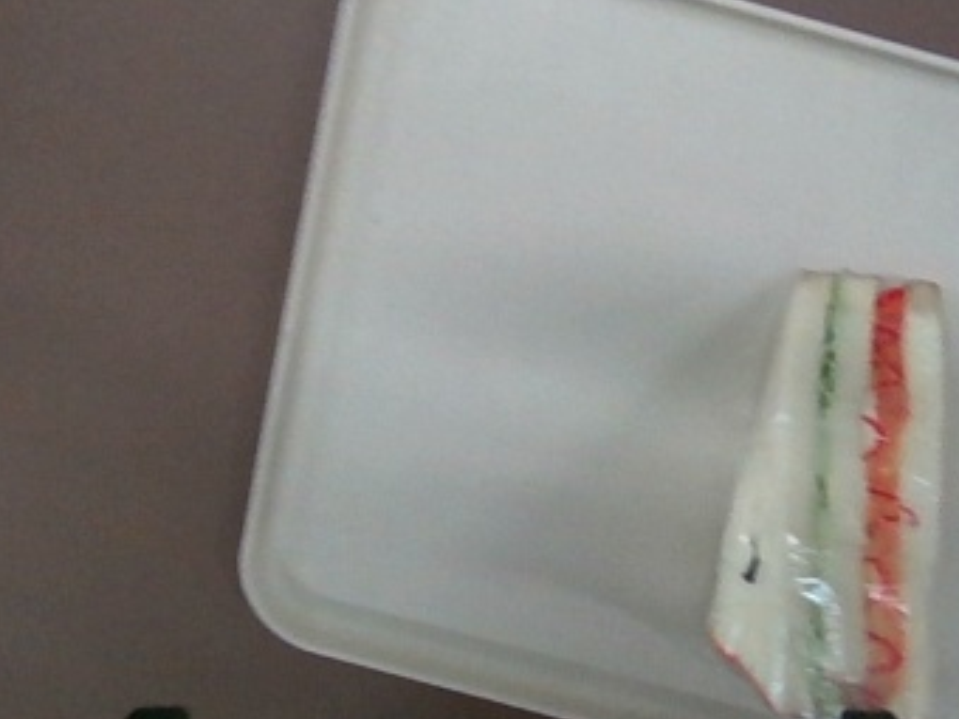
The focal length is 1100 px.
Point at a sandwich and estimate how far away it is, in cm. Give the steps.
Position in the image: (839, 531)
Endpoints: (731, 506), (937, 522)
Apparent size = √((937 − 731)² + (522 − 506)²) = 207 px
Actual size ≈ 6.6 cm
Distance from the camera = focal length × actual size ÷ apparent size = 1100 × 6.6 ÷ 207 = 35.1 cm
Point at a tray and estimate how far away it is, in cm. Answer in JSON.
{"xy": [517, 303], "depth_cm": 37.8}
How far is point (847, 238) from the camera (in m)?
0.365
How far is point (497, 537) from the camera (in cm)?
40.4
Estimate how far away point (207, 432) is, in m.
0.401
